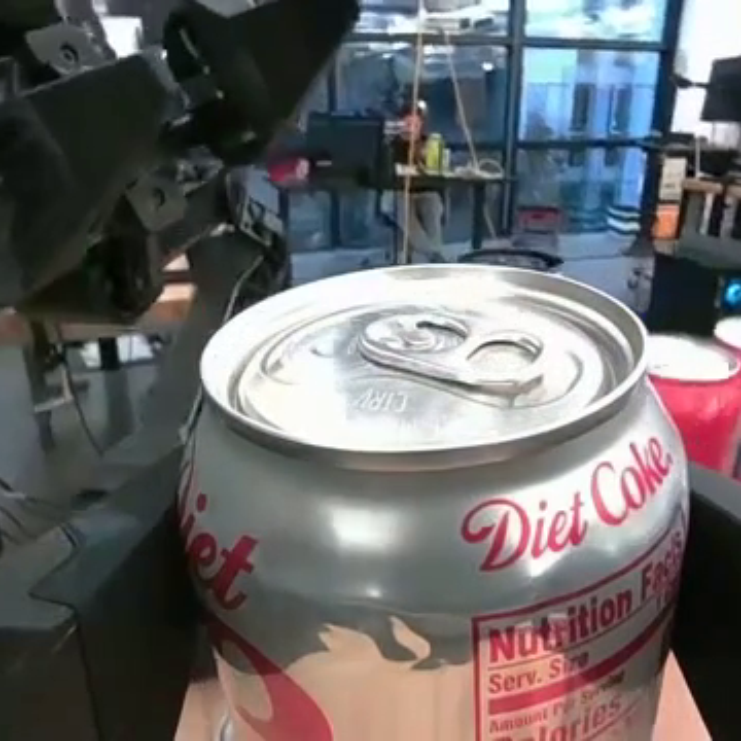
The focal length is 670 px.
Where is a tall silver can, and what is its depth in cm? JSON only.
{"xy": [435, 482], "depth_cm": 6.4}
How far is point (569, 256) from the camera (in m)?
4.777
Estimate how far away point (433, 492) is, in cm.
6.4
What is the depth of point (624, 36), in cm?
459.1
